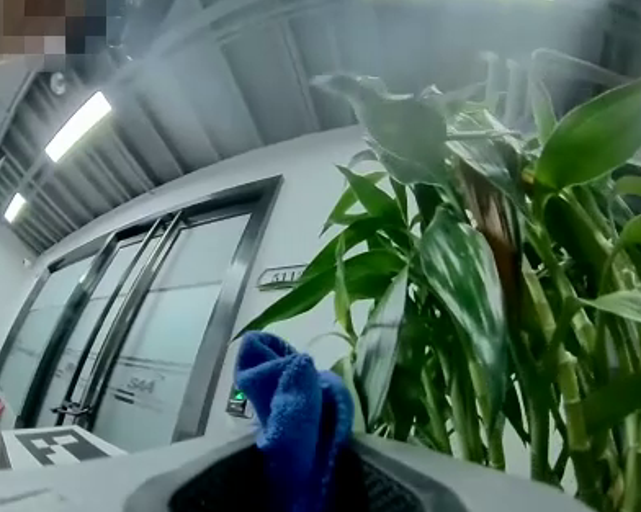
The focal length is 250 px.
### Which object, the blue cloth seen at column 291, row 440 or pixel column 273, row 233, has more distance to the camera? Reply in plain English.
It's pixel column 273, row 233.

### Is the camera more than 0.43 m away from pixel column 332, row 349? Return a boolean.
True

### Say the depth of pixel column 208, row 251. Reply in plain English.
1.35 m, roughly.

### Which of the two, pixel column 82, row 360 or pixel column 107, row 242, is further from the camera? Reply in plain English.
Pixel column 107, row 242 is the farther one.

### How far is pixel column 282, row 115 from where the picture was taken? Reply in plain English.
It's 1.96 m away.

